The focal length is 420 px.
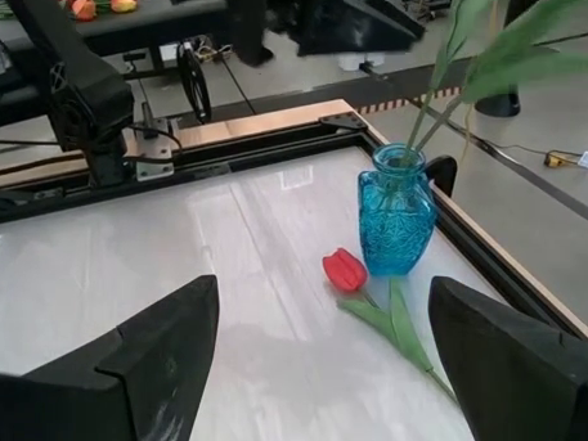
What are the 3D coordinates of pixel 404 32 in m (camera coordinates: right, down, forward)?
(0.078, -0.132, 0.297)

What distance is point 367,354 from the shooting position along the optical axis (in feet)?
1.195

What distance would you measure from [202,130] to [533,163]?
1987mm

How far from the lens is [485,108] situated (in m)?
2.633

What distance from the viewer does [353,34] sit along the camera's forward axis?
0.301 meters

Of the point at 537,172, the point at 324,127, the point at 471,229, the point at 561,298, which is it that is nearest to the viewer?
the point at 471,229

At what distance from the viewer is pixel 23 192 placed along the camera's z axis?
56.4 centimetres

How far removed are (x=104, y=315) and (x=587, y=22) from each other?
15.032ft

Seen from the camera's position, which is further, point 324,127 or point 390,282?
point 324,127

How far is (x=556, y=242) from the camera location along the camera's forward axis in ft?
5.502

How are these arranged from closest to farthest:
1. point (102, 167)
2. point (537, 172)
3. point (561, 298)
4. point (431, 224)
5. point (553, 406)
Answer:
1. point (553, 406)
2. point (431, 224)
3. point (102, 167)
4. point (561, 298)
5. point (537, 172)

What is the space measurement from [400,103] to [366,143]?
2398 mm

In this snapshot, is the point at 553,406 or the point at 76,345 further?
the point at 76,345

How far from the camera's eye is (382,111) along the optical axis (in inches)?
109.28

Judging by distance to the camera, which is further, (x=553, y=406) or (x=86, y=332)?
(x=86, y=332)

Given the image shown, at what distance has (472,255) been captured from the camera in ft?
1.440

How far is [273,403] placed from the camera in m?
0.333

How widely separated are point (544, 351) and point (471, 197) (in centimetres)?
204.9

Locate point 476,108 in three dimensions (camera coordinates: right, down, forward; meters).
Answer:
(1.161, -0.711, 2.676)

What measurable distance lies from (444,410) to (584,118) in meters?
2.771

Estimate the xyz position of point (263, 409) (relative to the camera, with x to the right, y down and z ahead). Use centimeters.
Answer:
(-2.5, 15.0, 32.9)

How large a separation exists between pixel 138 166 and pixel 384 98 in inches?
102.34

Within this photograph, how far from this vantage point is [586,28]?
3.493 meters
